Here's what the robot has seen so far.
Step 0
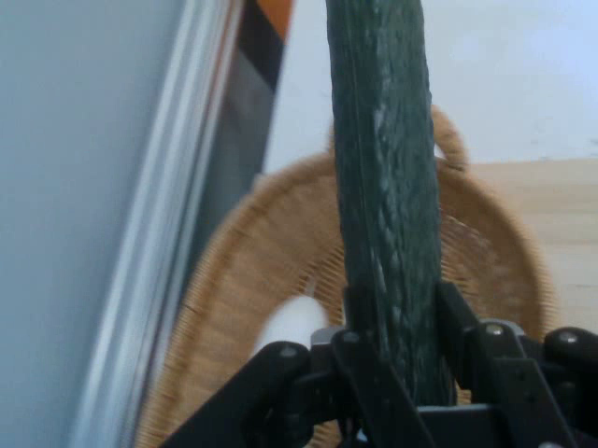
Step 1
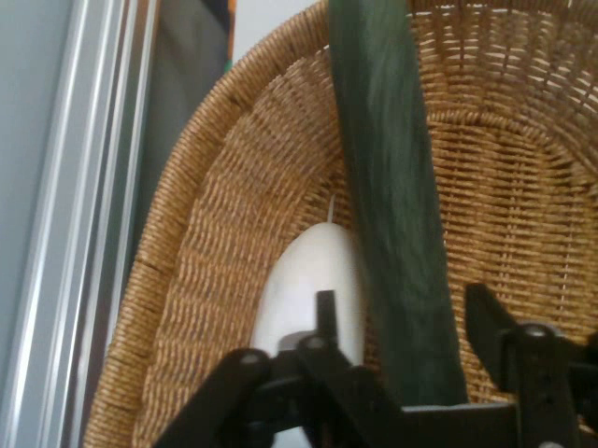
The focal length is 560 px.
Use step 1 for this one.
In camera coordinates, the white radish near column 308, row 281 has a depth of 11 inches.
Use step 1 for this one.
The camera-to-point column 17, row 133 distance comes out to 15 inches.
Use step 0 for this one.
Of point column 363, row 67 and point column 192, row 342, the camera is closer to point column 363, row 67.
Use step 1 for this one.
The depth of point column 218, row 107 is 12 inches.
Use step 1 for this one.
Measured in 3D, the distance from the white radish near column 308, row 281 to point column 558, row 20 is 7 inches.
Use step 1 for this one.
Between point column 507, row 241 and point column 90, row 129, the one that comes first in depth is point column 507, row 241.
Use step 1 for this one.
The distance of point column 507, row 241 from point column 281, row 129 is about 5 inches.
